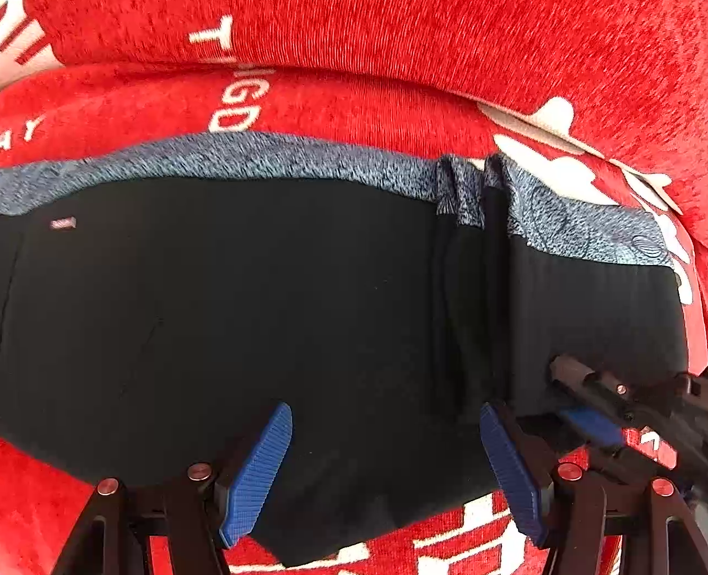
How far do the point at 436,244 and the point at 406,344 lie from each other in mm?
55

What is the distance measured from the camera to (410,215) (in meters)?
0.18

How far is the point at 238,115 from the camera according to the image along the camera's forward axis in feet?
0.68

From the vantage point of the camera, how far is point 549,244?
168mm

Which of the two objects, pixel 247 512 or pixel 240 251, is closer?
pixel 247 512

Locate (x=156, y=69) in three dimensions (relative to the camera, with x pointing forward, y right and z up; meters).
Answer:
(0.196, -0.160, 0.175)

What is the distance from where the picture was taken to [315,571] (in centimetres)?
13.7

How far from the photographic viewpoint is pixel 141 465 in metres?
0.12

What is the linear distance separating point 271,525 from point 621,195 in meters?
0.41

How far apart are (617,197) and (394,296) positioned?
0.938 ft

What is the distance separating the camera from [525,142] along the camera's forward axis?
252 mm

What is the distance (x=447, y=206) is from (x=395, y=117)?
99mm

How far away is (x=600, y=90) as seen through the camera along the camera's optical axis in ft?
0.59

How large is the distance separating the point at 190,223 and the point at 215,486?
12.9 cm

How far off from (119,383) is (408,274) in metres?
0.16

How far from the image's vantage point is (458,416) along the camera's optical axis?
0.15 metres

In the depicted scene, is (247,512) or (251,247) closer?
(247,512)

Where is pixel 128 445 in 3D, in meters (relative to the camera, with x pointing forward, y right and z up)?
(0.126, -0.113, -0.073)

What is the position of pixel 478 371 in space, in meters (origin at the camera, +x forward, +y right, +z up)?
(0.158, 0.062, -0.042)

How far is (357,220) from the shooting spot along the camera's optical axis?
0.17 metres

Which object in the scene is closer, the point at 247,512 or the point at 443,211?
the point at 247,512
